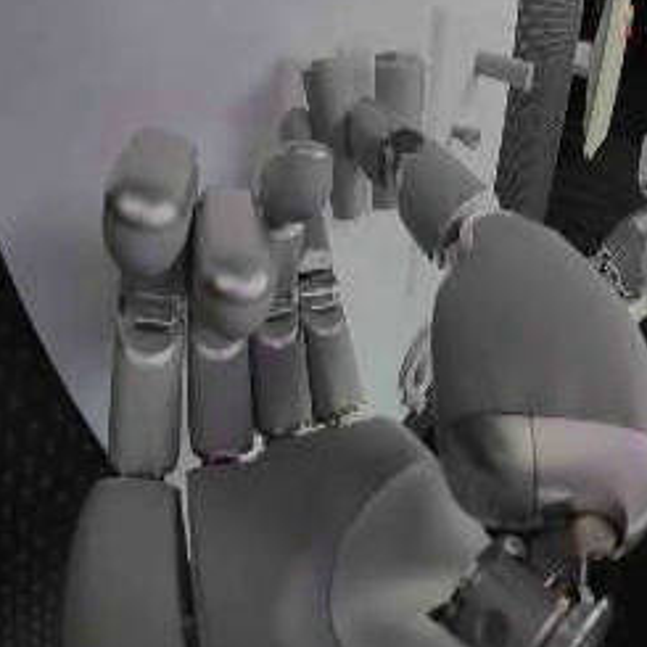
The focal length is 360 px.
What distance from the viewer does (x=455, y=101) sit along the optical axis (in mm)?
212

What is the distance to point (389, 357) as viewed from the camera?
0.994 ft

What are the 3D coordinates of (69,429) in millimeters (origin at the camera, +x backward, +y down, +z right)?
(-133, 42, -108)

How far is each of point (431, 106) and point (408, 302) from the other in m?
0.13

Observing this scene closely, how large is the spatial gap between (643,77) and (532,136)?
2356mm

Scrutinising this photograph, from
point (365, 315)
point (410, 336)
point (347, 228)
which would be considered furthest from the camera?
point (410, 336)

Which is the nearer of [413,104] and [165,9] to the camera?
[165,9]

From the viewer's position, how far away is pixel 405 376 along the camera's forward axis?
33.1 cm

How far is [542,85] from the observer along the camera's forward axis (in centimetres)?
36.7

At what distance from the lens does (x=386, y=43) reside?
15.1 centimetres

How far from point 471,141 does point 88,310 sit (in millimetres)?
229

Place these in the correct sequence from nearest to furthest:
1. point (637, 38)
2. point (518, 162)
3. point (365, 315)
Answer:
point (365, 315) → point (518, 162) → point (637, 38)

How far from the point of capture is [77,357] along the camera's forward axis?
11.8cm

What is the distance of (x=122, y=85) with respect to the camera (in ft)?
0.29

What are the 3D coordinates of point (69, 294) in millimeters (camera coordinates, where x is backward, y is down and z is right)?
(-107, -3, -88)

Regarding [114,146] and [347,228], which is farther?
[347,228]

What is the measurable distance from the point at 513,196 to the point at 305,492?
46.9 centimetres

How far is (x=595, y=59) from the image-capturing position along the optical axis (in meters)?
0.79

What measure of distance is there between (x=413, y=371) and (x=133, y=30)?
30.6 centimetres

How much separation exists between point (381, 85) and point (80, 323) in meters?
0.14

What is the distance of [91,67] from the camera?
3.17 inches

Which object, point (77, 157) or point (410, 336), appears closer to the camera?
point (77, 157)

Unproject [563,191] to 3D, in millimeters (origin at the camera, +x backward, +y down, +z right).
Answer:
(-1497, -497, 1250)
